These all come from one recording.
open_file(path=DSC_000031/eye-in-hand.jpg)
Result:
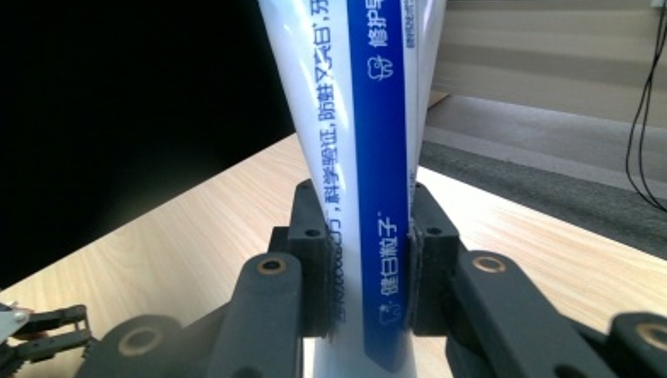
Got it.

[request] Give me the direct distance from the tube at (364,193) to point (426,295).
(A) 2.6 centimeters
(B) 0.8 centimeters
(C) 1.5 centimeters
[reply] (A) 2.6 centimeters
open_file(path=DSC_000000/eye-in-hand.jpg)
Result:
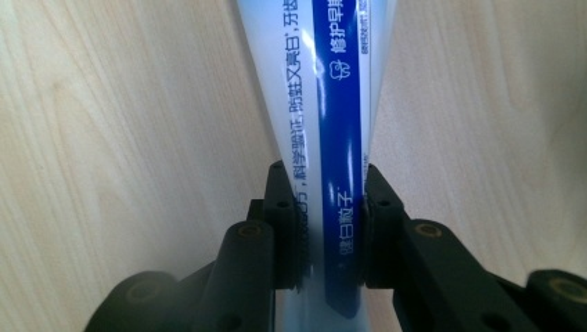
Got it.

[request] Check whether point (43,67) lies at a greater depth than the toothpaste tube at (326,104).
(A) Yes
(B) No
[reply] (A) Yes
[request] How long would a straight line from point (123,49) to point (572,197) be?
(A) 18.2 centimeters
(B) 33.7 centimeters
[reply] (A) 18.2 centimeters
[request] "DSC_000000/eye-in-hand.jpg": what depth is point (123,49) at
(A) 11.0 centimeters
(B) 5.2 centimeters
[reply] (A) 11.0 centimeters
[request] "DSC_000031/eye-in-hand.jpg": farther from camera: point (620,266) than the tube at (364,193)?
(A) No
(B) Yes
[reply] (B) Yes
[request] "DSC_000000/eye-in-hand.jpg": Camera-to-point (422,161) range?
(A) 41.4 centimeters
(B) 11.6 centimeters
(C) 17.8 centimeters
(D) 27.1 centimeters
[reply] (B) 11.6 centimeters
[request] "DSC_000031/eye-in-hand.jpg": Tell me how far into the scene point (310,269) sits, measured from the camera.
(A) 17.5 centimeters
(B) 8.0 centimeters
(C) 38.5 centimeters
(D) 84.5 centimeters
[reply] (B) 8.0 centimeters
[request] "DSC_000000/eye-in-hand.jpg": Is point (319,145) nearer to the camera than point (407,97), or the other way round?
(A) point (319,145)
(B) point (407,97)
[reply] (A) point (319,145)
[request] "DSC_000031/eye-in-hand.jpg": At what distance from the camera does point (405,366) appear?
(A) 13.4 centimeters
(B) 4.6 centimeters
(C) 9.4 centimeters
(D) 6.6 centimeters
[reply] (C) 9.4 centimeters
